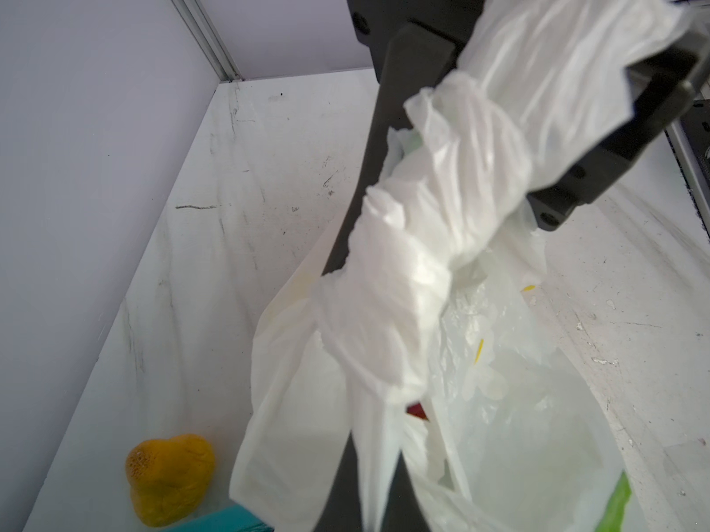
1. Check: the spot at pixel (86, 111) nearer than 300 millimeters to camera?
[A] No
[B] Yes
A
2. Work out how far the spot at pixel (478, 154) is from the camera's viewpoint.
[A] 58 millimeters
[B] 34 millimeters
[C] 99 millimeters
A
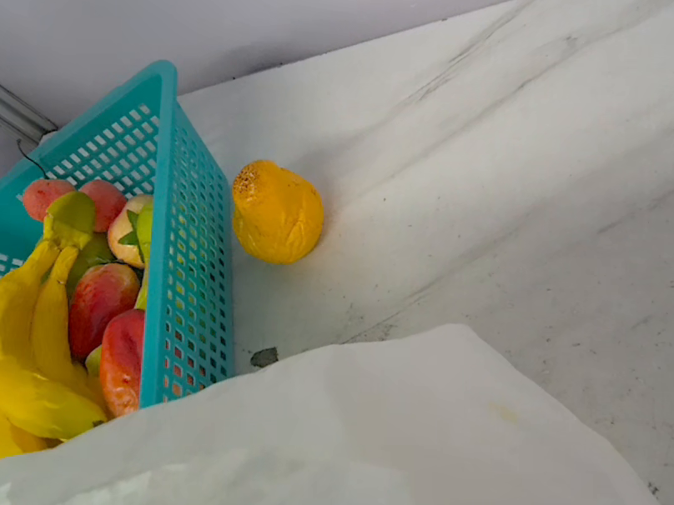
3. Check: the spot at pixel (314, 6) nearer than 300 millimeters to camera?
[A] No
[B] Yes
A
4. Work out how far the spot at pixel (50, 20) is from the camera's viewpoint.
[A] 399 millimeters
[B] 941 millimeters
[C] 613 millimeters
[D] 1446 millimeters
C
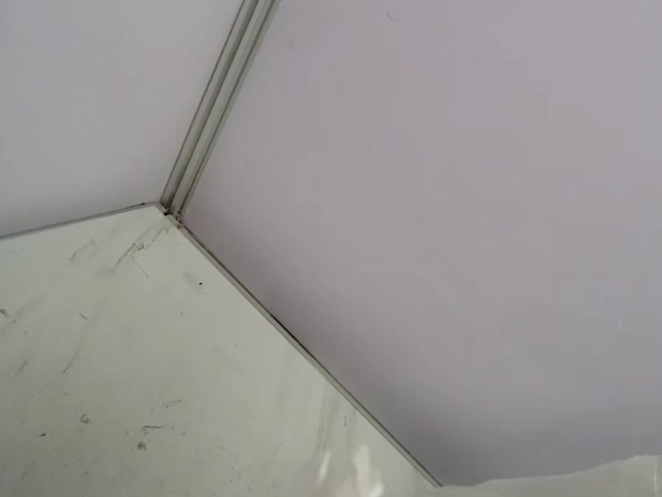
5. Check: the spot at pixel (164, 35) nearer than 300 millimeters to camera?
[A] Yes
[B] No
B
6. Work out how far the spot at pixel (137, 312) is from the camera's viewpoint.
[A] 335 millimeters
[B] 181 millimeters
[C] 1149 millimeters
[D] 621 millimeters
D
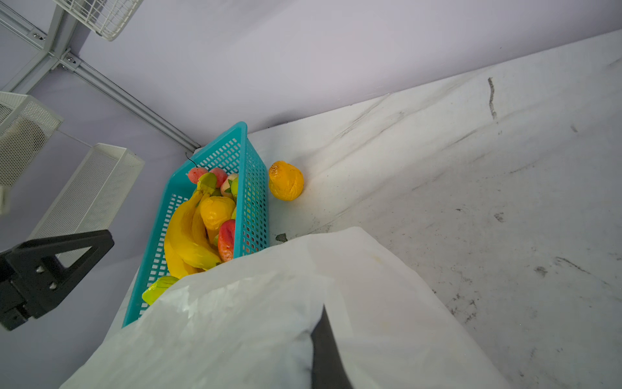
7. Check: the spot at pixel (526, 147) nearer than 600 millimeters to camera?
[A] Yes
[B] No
A
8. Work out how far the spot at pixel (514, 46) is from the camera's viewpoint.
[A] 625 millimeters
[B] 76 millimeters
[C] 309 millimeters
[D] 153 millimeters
C
